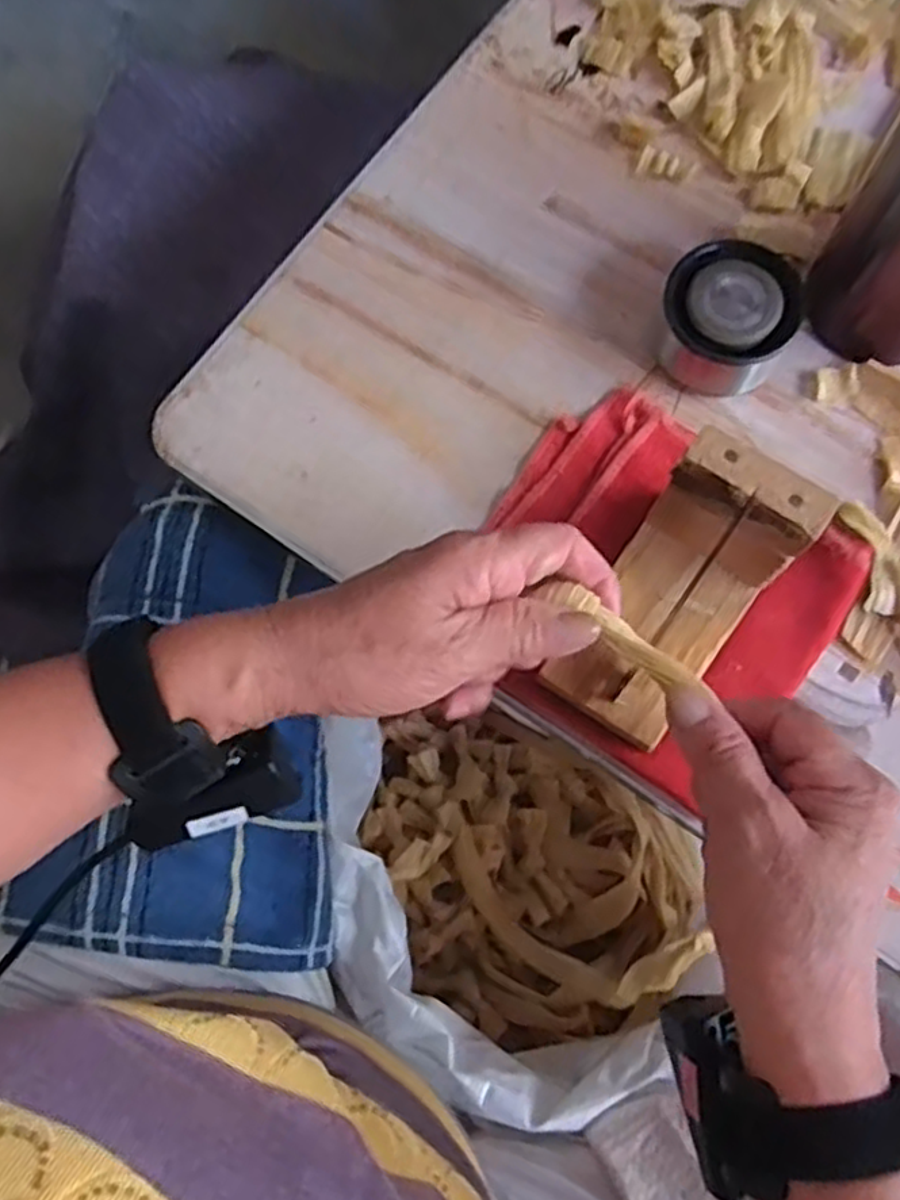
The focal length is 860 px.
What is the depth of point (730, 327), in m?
0.392
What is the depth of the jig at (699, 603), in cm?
36.3
